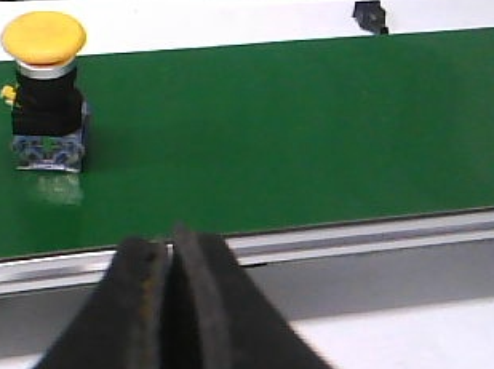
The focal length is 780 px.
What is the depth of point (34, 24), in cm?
36.5
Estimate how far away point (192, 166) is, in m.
0.397
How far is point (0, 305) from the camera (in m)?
0.408
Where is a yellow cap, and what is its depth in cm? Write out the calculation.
Location: (39, 37)
Edges: (2, 38), (85, 38)
Apparent span = 85 - 2 = 83 px
True span: about 3.7 cm
Distance from the camera = focal length * true span / apparent span = 780 * 3.7 / 83 = 34.8 cm
